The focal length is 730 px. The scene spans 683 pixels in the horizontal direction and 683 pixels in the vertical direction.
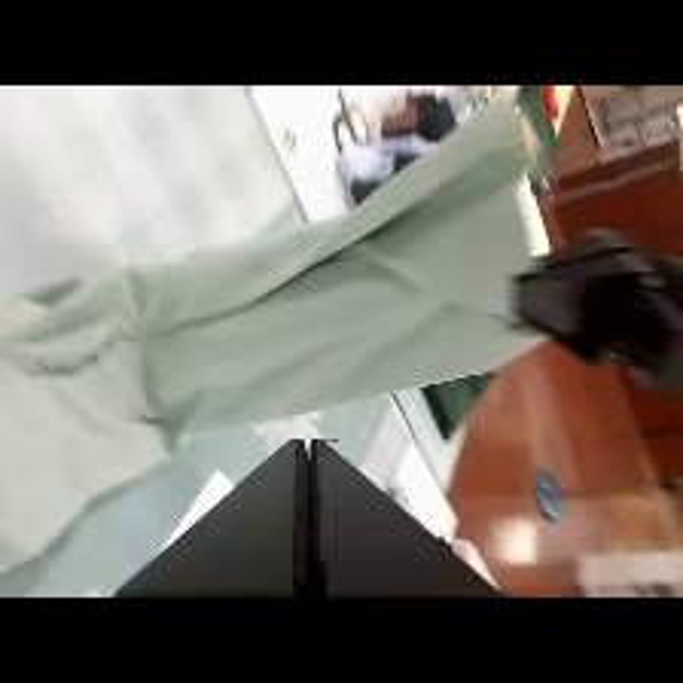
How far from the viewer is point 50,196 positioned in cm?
51.1

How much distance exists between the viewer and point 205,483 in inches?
23.42

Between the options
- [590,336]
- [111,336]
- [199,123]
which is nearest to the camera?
[590,336]

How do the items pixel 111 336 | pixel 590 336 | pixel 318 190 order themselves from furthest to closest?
pixel 318 190
pixel 111 336
pixel 590 336

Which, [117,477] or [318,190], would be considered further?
[318,190]

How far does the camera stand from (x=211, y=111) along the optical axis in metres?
0.68

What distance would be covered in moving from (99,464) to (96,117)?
0.26m

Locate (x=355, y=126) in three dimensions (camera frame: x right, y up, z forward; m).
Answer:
(0.047, 0.287, 0.923)

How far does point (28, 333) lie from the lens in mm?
482

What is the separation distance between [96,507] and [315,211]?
1.410 feet

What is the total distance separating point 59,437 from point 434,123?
698 millimetres

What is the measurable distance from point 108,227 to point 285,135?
0.964 ft

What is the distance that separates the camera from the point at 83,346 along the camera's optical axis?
518 mm

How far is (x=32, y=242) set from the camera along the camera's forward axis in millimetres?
493

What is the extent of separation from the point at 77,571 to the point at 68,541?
2.1cm

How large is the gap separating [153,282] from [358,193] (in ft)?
1.31

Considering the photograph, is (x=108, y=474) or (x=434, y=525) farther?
(x=434, y=525)

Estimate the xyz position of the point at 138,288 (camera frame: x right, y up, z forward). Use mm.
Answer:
(-135, 49, 551)

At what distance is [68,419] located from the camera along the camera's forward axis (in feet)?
1.63

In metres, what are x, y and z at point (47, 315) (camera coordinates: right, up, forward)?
(-0.183, 0.026, 0.496)

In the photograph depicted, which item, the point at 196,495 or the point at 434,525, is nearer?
the point at 196,495

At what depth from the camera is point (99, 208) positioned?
1.796ft

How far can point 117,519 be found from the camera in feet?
1.70
